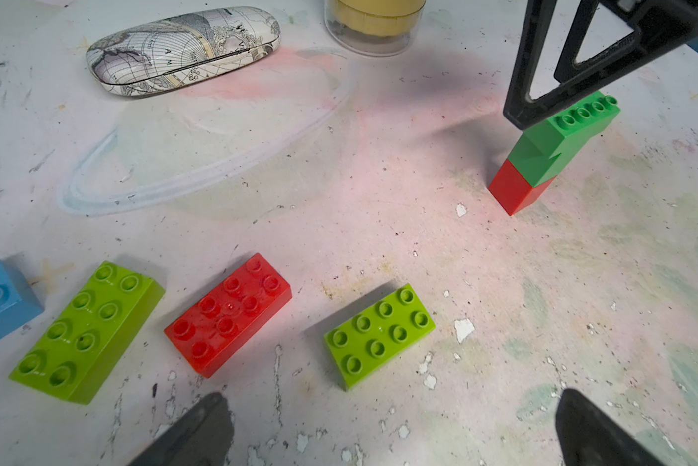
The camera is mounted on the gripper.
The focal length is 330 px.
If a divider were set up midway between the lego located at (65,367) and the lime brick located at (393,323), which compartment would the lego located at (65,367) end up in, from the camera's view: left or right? left
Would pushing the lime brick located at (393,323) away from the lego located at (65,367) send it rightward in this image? yes
